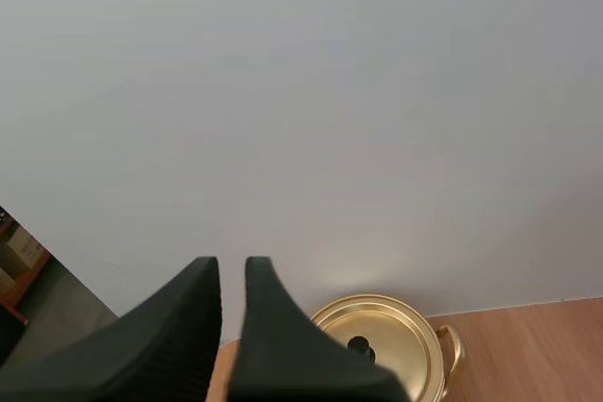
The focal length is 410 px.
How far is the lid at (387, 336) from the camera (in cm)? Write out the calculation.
True size ≈ 14.2 cm
Opposite edges: (344, 298), (443, 387)
Size in the image = sqrt((443 - 344)^2 + (387 - 298)^2) = 133 px
Depth = focal length * true size / size in the image = 410 * 14.2 / 133 = 43.8 cm
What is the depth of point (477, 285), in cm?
48.2
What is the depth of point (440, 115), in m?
0.347
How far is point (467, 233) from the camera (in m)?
0.432
